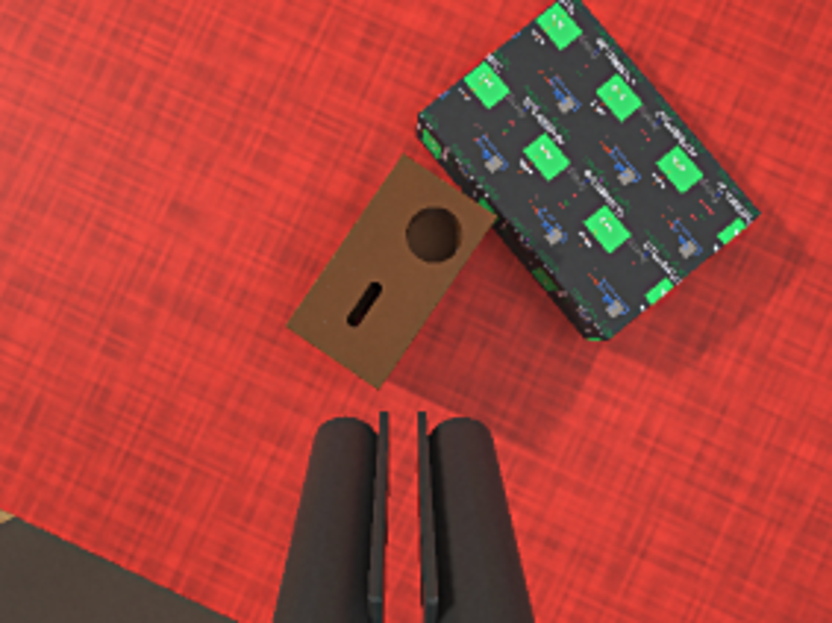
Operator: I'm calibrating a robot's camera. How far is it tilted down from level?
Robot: about 87 deg
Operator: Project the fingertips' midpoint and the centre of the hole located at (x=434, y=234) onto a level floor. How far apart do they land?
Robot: about 71 millimeters
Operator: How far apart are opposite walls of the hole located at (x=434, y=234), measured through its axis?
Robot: about 29 millimeters
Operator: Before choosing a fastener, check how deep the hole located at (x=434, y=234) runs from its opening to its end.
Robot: about 24 millimeters
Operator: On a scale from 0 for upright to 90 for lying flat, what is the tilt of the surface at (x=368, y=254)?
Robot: about 90 deg
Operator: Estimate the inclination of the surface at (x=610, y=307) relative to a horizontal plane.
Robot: about 0 deg
